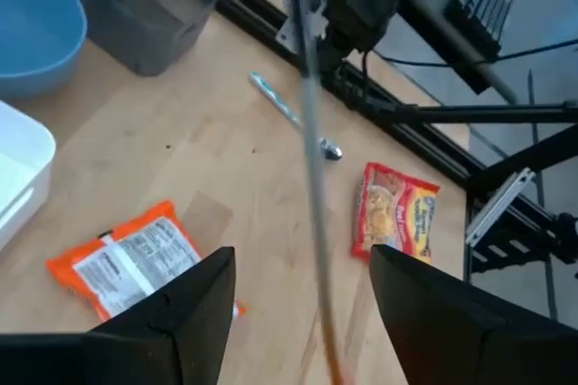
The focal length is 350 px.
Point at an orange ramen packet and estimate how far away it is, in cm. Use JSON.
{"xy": [397, 197], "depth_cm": 48.4}
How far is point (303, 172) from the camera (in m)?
0.48
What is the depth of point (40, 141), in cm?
28.1
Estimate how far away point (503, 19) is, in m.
0.78
